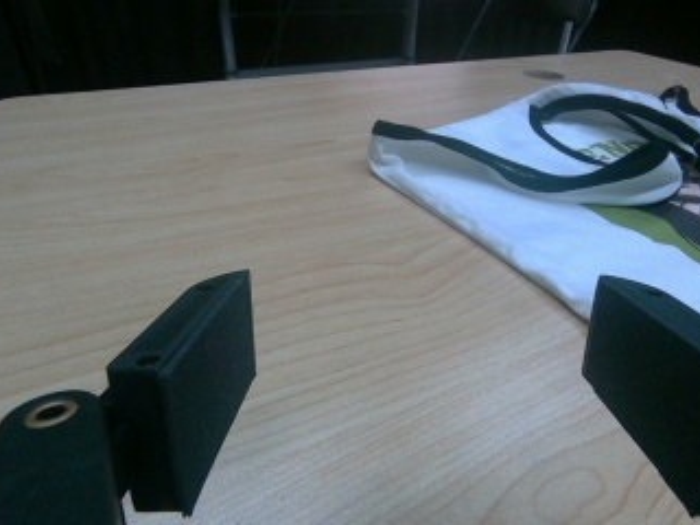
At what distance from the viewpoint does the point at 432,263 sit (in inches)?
8.87

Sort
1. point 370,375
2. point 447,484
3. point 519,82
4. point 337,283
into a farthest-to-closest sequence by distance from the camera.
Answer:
point 519,82 → point 337,283 → point 370,375 → point 447,484

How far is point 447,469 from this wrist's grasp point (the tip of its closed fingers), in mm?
61

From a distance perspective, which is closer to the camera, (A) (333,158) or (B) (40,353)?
(B) (40,353)

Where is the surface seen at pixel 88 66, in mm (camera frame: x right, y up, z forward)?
(-942, 708, 1755)

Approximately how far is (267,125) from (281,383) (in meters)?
0.264

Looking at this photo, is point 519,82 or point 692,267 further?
point 519,82

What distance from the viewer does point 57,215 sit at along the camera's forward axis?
0.850 feet

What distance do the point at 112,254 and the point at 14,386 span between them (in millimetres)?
79

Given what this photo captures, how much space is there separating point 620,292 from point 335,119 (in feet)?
1.114

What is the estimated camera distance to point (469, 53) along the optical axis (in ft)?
5.983

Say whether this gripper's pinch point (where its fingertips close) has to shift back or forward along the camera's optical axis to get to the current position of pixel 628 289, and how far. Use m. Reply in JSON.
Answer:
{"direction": "back", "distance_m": 0.026}

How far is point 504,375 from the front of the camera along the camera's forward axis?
0.553ft

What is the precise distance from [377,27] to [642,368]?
7.024 feet

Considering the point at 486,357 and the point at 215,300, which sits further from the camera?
the point at 486,357

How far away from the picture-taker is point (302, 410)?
15.7 centimetres

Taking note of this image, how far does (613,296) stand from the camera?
88 millimetres

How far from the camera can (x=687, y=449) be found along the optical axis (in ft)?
0.225

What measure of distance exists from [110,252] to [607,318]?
0.711 feet

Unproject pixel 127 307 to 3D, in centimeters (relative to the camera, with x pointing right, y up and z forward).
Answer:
(-9.1, -1.8, 19.9)

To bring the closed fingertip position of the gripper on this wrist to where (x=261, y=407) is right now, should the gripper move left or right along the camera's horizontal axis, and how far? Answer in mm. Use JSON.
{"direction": "left", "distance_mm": 44}

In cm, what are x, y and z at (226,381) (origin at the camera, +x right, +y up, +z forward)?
(-2.2, -2.2, 8.8)

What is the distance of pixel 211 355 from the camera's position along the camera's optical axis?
0.262ft

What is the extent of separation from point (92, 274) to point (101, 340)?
0.047 m

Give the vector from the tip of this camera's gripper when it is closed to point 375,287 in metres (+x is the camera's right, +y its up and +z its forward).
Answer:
(-0.004, -0.004, 0.097)

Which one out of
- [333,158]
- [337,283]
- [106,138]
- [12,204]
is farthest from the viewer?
[106,138]

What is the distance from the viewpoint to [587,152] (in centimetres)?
33.9
